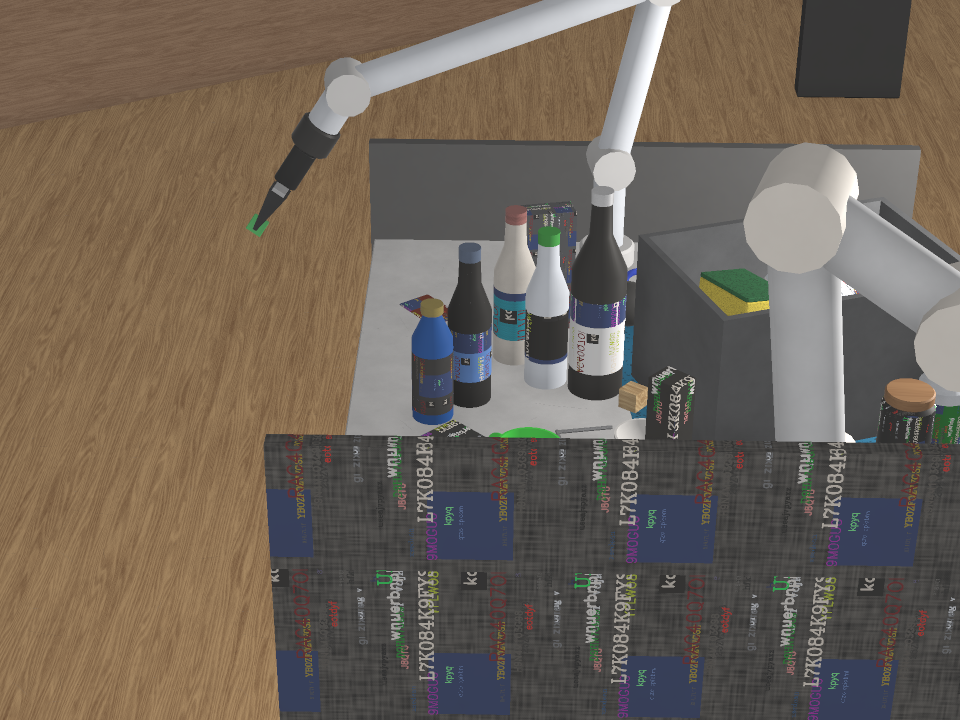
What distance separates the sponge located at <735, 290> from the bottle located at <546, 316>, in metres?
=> Estimated: 0.27m.
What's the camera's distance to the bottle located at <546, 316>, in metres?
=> Roughly 2.56m from the viewpoint.
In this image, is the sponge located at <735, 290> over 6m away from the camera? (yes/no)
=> No.
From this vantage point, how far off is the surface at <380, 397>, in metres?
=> Looks like 2.59m.
